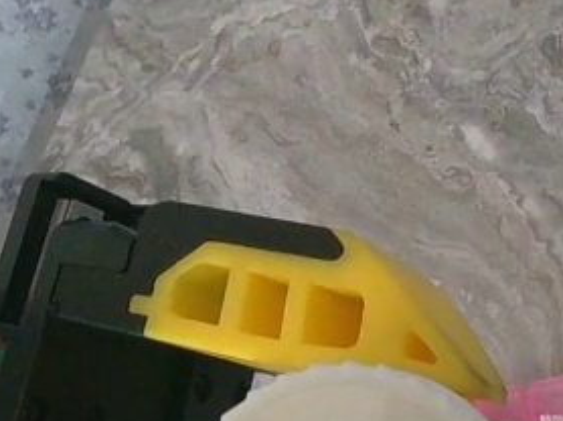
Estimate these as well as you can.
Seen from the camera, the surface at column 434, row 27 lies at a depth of 52.3 centimetres.
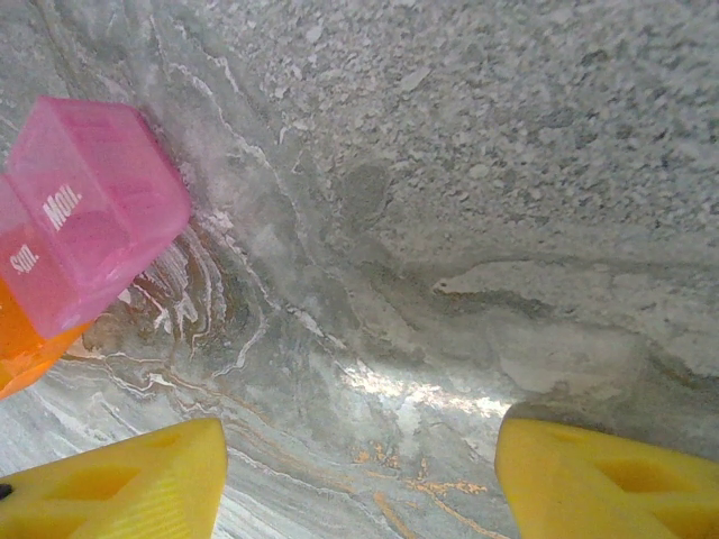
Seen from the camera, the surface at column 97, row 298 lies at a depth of 11.7 centimetres.
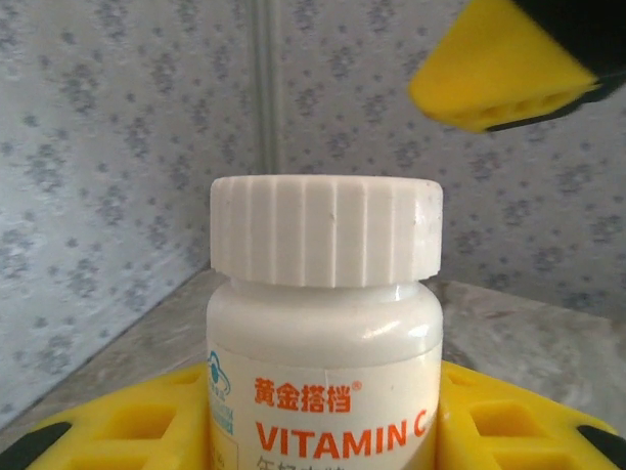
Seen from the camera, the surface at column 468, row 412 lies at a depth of 7.1 centimetres.
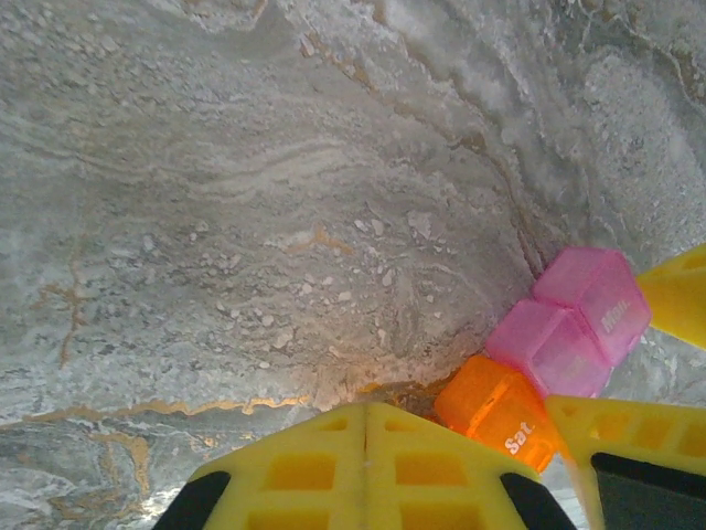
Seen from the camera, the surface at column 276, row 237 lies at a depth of 12.4 centimetres.
